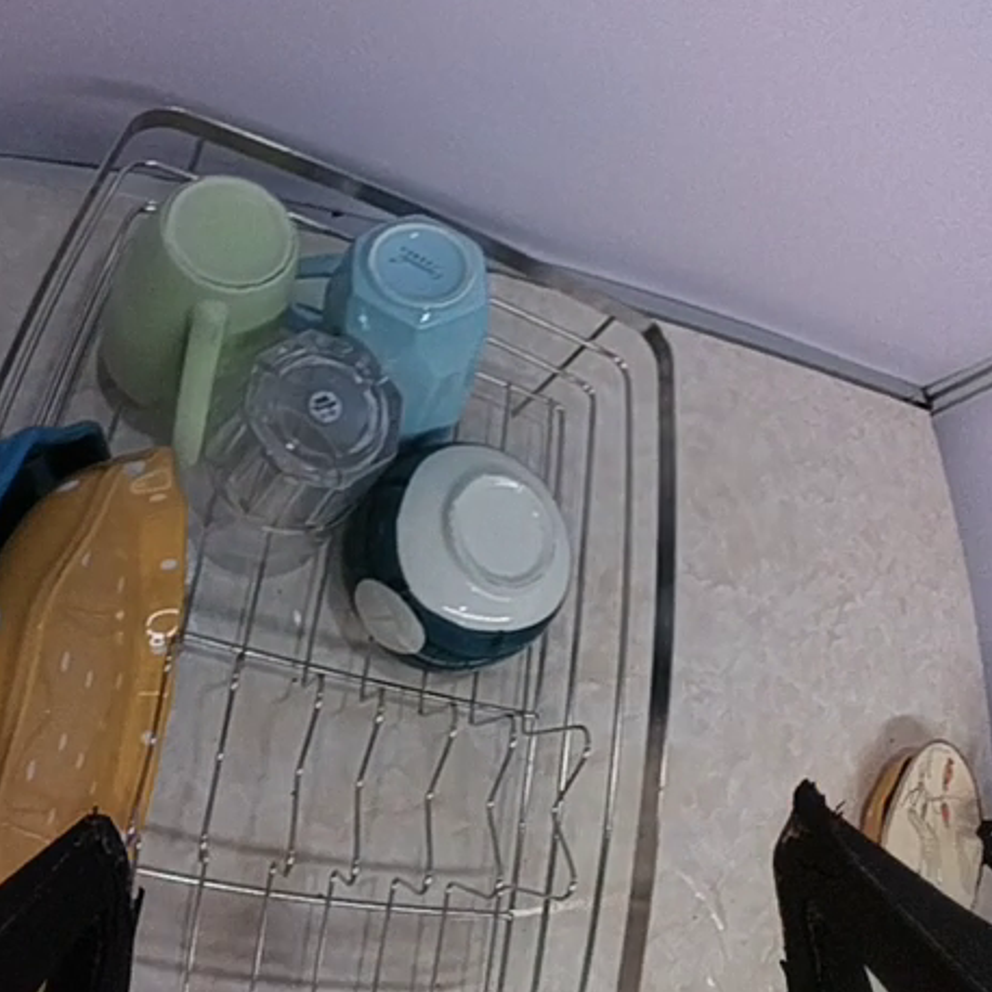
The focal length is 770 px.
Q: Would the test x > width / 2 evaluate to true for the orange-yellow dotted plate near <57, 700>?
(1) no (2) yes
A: 1
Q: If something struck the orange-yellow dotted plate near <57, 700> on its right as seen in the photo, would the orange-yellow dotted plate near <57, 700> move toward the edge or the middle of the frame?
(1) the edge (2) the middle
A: 1
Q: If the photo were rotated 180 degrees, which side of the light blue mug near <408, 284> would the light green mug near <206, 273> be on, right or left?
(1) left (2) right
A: 2
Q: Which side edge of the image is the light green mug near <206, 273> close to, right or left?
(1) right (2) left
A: 2
